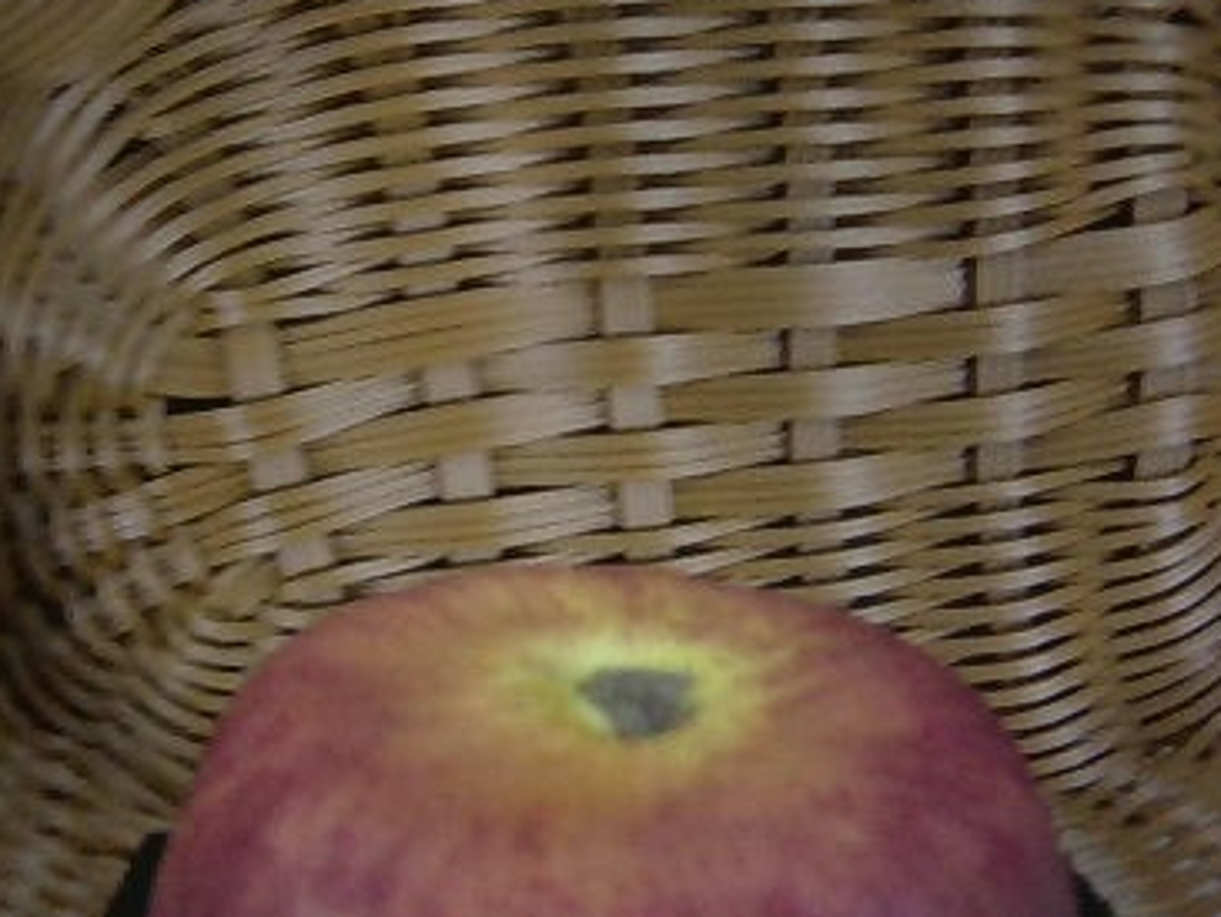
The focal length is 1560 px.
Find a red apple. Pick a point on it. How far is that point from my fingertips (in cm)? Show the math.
Where the fingertips would meet: at (582, 885), depth ≈ 16.0 cm
Red apple: at (546, 845), depth ≈ 10.1 cm
Ahead = object depth − fingertip depth = 10.1 − 16.0 = -5.9 cm
Right of the fingertips ≈ -0.7 cm
Down from the fingertips ≈ -2.4 cm
Total distance = √(ahead² + right² + down²) = √((-5.9)² + (-0.7)² + (-2.4)²) = 6.4 cm
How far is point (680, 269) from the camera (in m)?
0.262
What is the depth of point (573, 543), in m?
0.266
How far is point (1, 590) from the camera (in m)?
0.254
